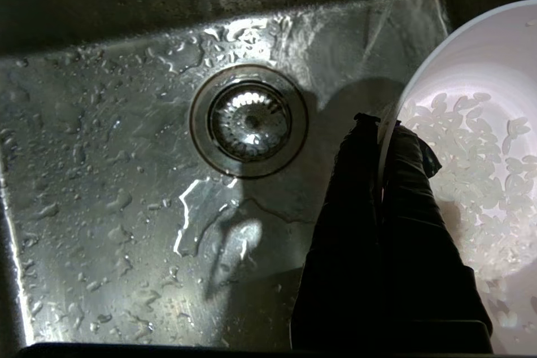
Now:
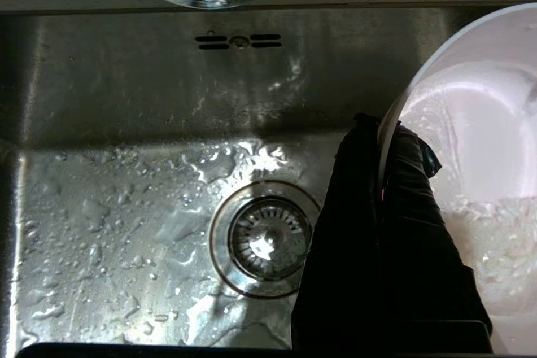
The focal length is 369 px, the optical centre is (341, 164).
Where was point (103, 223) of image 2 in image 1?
[80, 124]
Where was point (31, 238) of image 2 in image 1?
[10, 145]
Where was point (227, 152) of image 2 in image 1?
[193, 40]
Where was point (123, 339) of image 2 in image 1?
[122, 230]
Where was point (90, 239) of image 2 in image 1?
[70, 140]
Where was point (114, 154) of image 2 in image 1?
[77, 54]
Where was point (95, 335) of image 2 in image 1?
[93, 228]
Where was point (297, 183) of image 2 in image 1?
[269, 65]
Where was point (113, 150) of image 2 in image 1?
[75, 50]
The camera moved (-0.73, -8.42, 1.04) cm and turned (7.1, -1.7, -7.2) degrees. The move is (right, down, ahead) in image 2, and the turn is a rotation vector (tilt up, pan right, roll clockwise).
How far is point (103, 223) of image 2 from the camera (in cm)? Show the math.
Match in image 1: (80, 124)
Lens distortion: small
With the camera's turn undone = (80, 124) rotated by (-7.1, 1.7, 7.2) degrees = (103, 139)
Parallax in y = 139 − 223 = -84 px
Pixels from centre = 139 − 164 = -25 px
Depth = (focal length × move down − pixels from centre × move ahead) ÷ parallax = (369 × (-8.42) − (-25) × 1.04) ÷ (-84) = (-3106.98 − (-26)) ÷ (-84) = -3080.98 ÷ (-84) = 36.7 cm
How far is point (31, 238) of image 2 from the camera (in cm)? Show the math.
Match in image 1: (10, 145)
Lens distortion: too large to triangulate
Depth ≈ 35.0 cm
